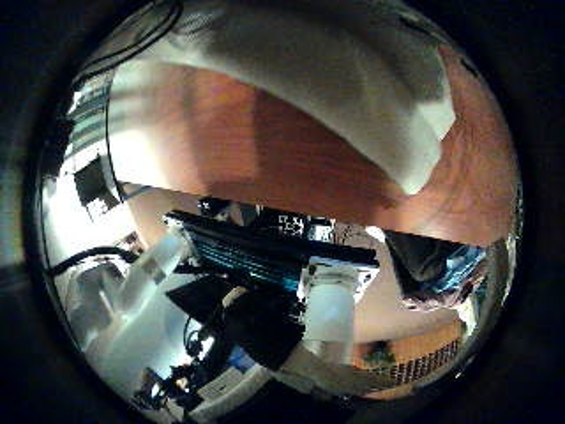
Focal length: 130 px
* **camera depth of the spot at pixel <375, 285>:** 1.113 meters
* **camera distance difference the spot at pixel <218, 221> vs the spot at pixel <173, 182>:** 0.142 meters
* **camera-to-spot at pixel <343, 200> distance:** 0.109 meters
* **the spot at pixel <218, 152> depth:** 0.129 meters
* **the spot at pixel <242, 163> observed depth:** 0.125 meters
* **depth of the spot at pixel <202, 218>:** 0.338 meters
